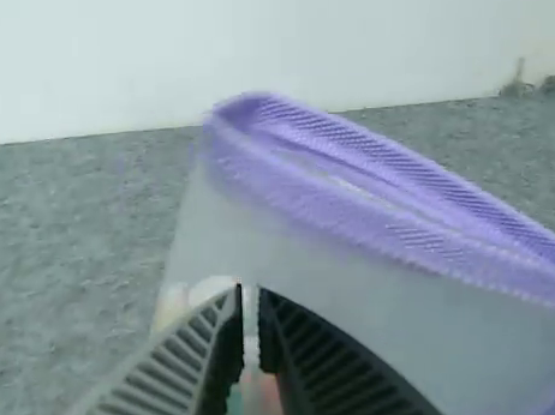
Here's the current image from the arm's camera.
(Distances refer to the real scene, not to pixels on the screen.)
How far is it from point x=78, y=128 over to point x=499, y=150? 42.4 centimeters
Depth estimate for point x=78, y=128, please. 48.0 centimeters
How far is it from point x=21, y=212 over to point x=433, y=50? 45.0 centimeters
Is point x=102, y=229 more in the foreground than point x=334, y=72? yes
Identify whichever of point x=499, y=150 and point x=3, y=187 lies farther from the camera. point x=499, y=150
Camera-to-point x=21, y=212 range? 40.3 centimeters
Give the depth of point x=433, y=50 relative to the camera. 60.3 centimeters
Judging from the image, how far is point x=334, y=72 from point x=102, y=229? 29.3 centimeters
